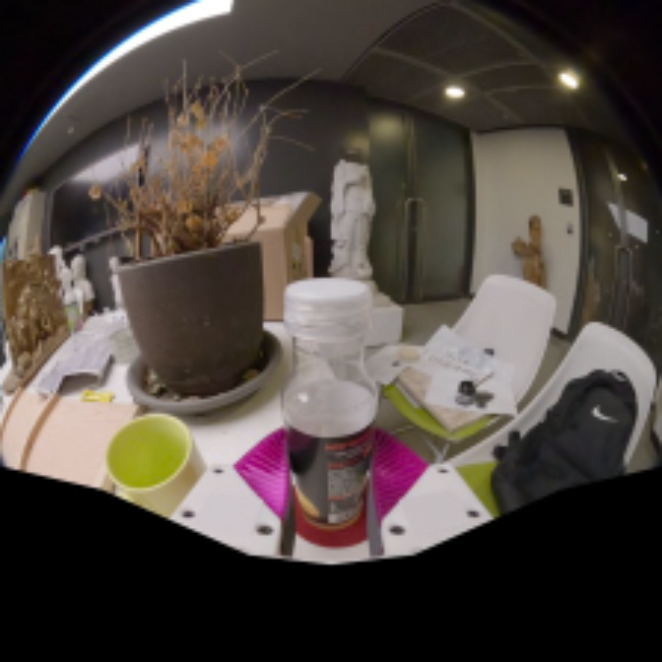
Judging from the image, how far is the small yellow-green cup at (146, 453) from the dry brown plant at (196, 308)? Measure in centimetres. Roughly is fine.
17 centimetres
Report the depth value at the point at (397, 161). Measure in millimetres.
2480 millimetres
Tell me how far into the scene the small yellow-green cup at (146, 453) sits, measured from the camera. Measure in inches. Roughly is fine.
6 inches
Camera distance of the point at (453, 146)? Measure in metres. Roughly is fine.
2.53 metres
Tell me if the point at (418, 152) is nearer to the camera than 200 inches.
yep
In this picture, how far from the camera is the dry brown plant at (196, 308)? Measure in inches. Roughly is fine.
10 inches
